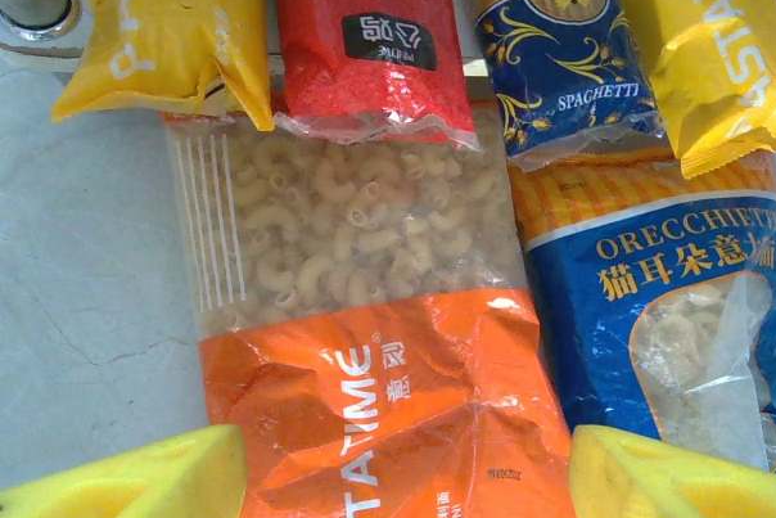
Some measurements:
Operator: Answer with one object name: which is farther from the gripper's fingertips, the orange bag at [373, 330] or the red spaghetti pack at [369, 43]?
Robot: red spaghetti pack
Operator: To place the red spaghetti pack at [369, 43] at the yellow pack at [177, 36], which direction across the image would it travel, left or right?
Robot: left
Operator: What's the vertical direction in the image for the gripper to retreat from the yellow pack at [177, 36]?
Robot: down
